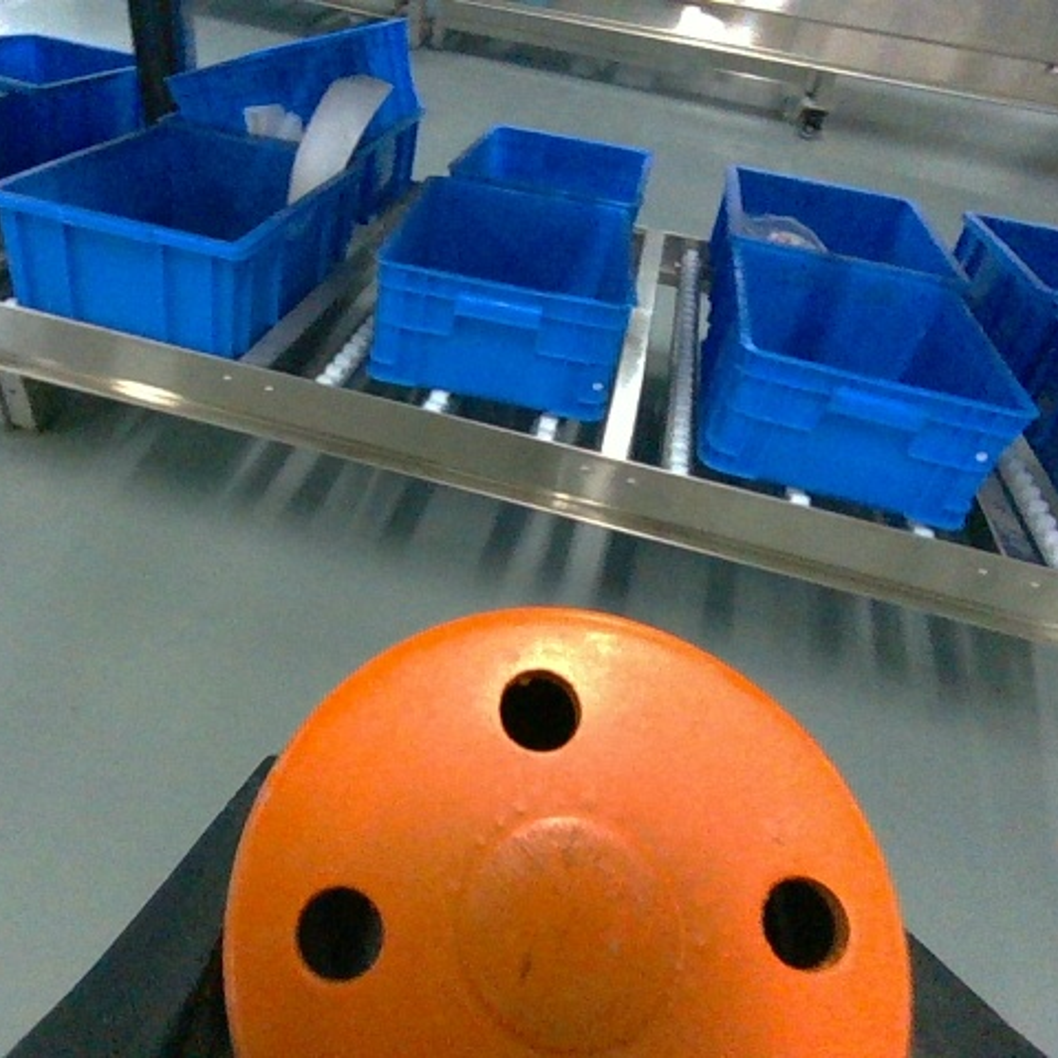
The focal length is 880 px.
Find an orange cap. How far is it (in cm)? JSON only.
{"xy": [569, 851], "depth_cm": 7.0}
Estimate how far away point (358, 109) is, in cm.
135.8
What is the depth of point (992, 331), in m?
1.441
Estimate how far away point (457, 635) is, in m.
0.075
